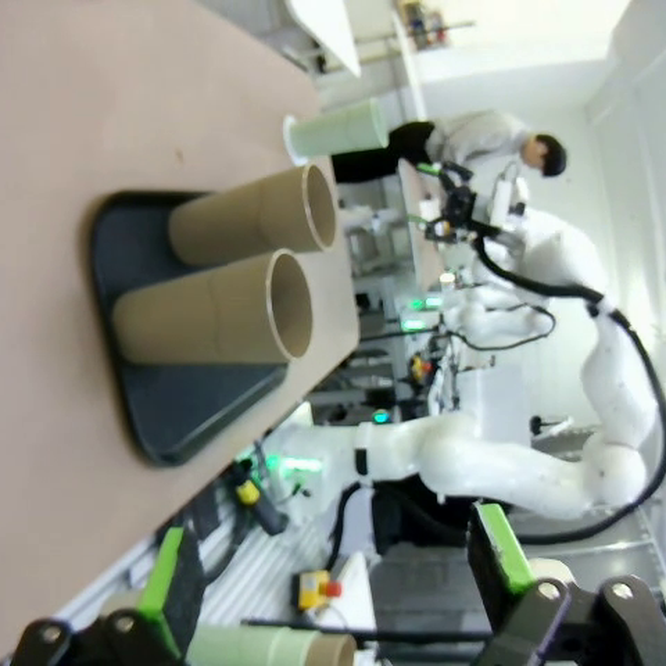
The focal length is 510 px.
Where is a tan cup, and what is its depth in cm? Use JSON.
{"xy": [286, 208], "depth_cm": 43.5}
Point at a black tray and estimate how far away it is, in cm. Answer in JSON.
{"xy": [178, 405], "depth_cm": 49.5}
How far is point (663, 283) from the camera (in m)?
3.343
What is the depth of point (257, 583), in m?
0.879
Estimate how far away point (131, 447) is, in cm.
42.9
